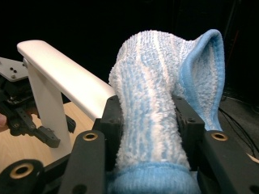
Input: how far away is the point at 210,11 from the camera in this shot
Output: Approximately 1472 millimetres.
Input: Estimate depth: the fluffy terry cloth located at 159,109.
Output: Approximately 77 millimetres.
Input: Which of the point at 74,109 and the point at 67,146 is at the front, depth-wise?
Output: The point at 67,146.
Input: Which of these is closer to the viewer: the point at 99,112 or the point at 194,39?
Output: The point at 99,112.
Input: What distance is the point at 116,36 from the camera at?
Output: Approximately 1485 millimetres.
Input: If I drew a straight line from the point at 67,146 to the fluffy terry cloth located at 159,109, how long would it be?
Output: Approximately 272 millimetres.
Input: Work out how far the point at 109,50 is from the camera's viewpoint.
Output: Approximately 1497 millimetres.
